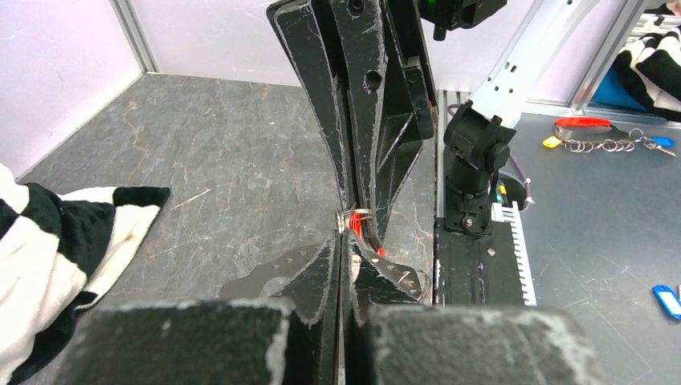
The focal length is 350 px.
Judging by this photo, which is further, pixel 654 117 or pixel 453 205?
pixel 654 117

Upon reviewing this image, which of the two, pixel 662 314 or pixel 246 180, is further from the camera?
pixel 246 180

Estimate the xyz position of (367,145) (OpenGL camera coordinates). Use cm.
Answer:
(1.0, 2.3, -16.7)

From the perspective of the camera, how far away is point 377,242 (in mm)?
174

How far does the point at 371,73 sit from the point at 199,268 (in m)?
0.410

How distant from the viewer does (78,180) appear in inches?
23.16

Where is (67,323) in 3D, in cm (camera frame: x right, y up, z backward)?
(-33.0, -15.4, -40.6)

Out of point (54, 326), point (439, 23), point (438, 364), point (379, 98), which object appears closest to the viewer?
point (438, 364)

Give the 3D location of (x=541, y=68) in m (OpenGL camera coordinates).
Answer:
(0.240, 0.153, -0.422)

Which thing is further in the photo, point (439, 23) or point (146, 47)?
point (146, 47)

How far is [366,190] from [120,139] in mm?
676

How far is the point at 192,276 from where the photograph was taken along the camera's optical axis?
0.468 meters

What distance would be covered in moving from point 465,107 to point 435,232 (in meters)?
0.186

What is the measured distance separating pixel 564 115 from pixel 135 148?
2.834 feet

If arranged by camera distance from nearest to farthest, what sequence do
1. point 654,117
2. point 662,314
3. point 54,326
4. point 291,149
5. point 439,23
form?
point 439,23
point 54,326
point 662,314
point 291,149
point 654,117

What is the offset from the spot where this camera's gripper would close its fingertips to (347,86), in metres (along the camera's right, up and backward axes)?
(0.003, 0.071, -0.020)

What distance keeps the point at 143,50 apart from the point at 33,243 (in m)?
0.642

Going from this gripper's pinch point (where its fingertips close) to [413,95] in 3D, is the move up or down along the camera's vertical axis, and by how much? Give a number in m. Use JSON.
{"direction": "up", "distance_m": 0.073}

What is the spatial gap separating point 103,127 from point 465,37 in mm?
756

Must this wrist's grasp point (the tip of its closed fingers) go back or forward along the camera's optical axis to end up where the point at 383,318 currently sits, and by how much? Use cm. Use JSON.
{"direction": "back", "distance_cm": 11.5}

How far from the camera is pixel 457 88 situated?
79.0cm

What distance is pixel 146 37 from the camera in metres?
0.828

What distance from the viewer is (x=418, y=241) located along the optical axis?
510 mm

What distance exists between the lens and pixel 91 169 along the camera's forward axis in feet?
1.993

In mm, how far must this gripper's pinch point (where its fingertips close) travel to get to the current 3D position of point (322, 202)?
411

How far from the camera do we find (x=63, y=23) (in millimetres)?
662

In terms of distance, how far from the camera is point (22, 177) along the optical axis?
0.593 metres
